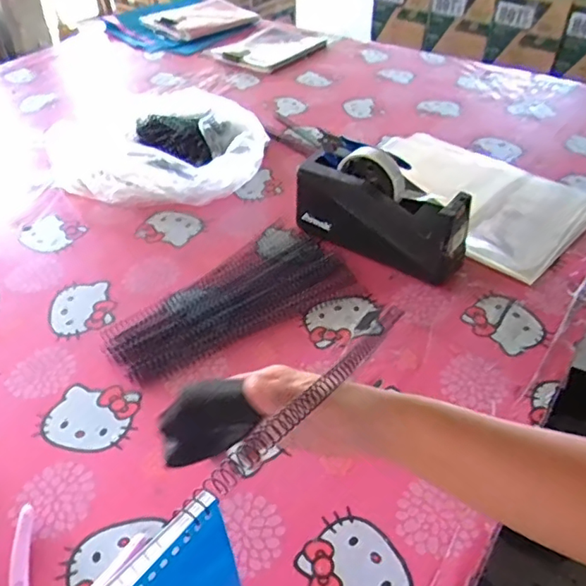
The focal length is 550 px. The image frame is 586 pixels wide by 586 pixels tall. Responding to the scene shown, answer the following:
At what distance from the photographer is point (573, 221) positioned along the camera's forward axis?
740 mm

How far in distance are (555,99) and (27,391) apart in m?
1.044

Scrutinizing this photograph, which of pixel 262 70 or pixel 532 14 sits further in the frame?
pixel 532 14

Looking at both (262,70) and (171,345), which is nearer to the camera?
(171,345)

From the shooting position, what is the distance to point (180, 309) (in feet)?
1.984

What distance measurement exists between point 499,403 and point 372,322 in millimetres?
148

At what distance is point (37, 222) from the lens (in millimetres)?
738

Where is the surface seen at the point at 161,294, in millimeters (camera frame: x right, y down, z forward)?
(-151, 2, 630)

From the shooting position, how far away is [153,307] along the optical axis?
24.05 inches

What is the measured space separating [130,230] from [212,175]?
5.09 inches

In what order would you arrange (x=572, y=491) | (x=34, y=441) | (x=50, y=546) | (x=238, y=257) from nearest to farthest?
(x=572, y=491) → (x=50, y=546) → (x=34, y=441) → (x=238, y=257)

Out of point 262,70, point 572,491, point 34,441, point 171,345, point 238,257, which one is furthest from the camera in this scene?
point 262,70

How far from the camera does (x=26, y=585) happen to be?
0.383 meters

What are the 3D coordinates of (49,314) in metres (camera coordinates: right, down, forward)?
(-0.269, 0.024, 0.602)

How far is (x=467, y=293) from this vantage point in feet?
2.081

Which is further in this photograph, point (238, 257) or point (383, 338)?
point (238, 257)

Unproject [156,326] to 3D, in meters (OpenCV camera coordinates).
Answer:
(-0.146, 0.035, 0.585)

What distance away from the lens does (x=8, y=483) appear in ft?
1.495

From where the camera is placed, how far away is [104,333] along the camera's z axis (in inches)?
22.72

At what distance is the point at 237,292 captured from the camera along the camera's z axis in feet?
2.060

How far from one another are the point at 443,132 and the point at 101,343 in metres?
0.664

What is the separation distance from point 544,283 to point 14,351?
0.591 meters

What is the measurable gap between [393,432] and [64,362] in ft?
1.172
